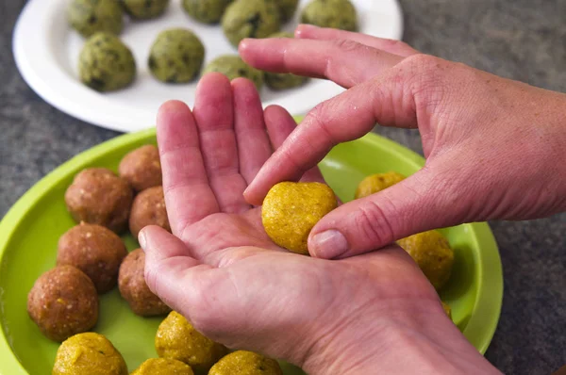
> Please tell me whether the green dough ball located at (235,69) or the spot at pixel (290,49) is farther from the camera.
[A] the green dough ball located at (235,69)
[B] the spot at pixel (290,49)
A
> Which is further off, the yellow dough ball located at (295,212) or the spot at pixel (556,239)?
[A] the yellow dough ball located at (295,212)
[B] the spot at pixel (556,239)
B
> Is it the case that the spot at pixel (80,253) lies farther from the camera than the spot at pixel (487,120)?
[A] Yes
[B] No
A
> camera to the brown dough ball located at (63,302) distance pls
[A] 0.711 metres
[B] 0.227 metres
[C] 1.256 metres
[D] 0.402 metres
D
